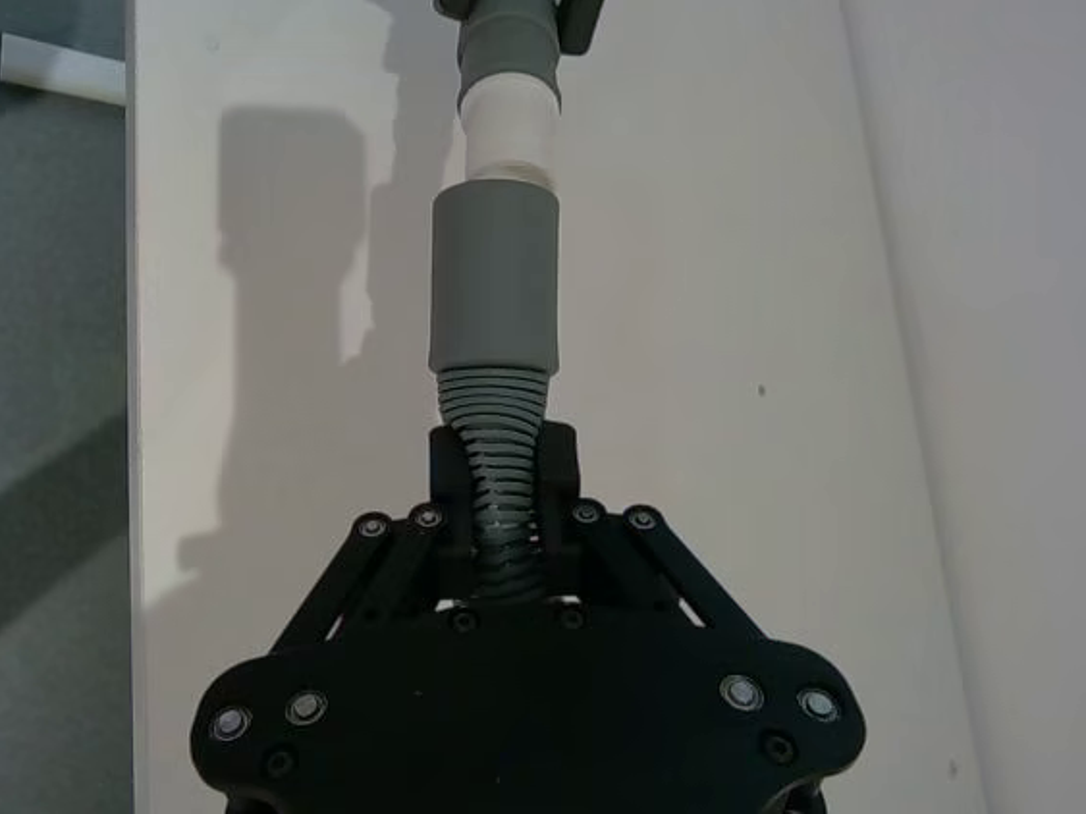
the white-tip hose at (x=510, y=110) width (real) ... 22 millimetres.
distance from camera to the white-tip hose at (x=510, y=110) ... 178 millimetres.
